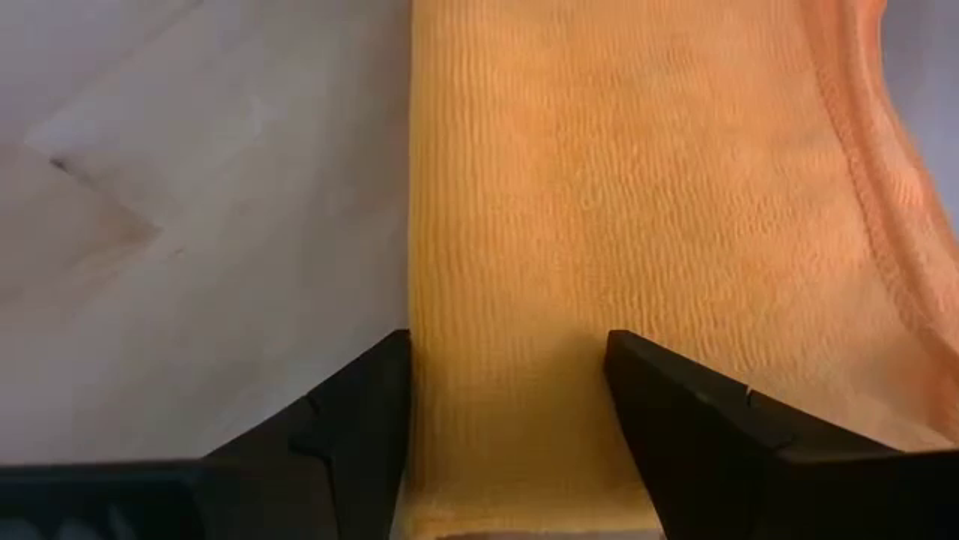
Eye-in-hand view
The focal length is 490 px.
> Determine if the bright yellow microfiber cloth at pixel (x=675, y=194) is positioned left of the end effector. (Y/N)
N
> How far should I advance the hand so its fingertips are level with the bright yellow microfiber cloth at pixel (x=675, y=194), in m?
0.034 m.
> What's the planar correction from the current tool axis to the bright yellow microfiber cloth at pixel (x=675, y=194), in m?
0.042 m to the right / 0.029 m up.
